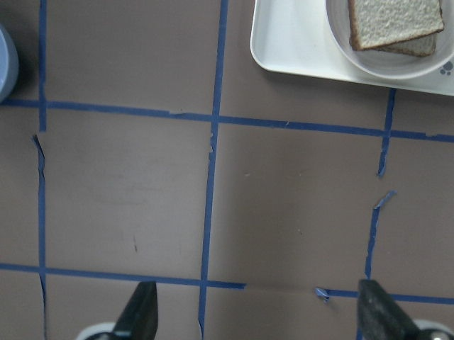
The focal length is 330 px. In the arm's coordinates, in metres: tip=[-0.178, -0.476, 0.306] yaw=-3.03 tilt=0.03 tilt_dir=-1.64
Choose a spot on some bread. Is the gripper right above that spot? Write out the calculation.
Bread: at (380, 23)
Spot straight below the gripper: (238, 193)
Error right in the image ≈ 0.179 m
Error up in the image ≈ 0.217 m
Image right, in the arm's axes = (cos(yaw), sin(yaw)) = (cos(-3.03), sin(-3.03)) = (-0.994, -0.111)
Image up, in the arm's axes = (-sin(yaw), cos(yaw)) = (0.111, -0.994)
Move = error right * image right + error up * image up = 0.179 * (-0.994, -0.111) + 0.217 * (0.111, -0.994) = (-0.154, -0.236) m
Goal = tip + move = (-0.178, -0.476) + (-0.154, -0.236) = (-0.332, -0.712) m
Length of the move = sqrt((-0.154)^2 + (-0.236)^2) = 0.282 m
Lined up (within 0.02 m)? 0.282 >= 0.02, so no
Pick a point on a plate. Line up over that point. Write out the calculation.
Plate: at (386, 65)
Spot straight below the gripper: (238, 193)
Error right in the image ≈ 0.203 m
Error up in the image ≈ 0.172 m
Image right, in the arm's axes = (cos(yaw), sin(yaw)) = (cos(-3.03), sin(-3.03)) = (-0.994, -0.111)
Image up, in the arm's axes = (-sin(yaw), cos(yaw)) = (0.111, -0.994)
Move = error right * image right + error up * image up = 0.203 * (-0.994, -0.111) + 0.172 * (0.111, -0.994) = (-0.183, -0.194) m
Goal = tip + move = (-0.178, -0.476) + (-0.183, -0.194) = (-0.361, -0.670) m
Length of the move = sqrt((-0.183)^2 + (-0.194)^2) = 0.267 m
Lined up already (within 0.02 m)? 0.267 >= 0.02, so no
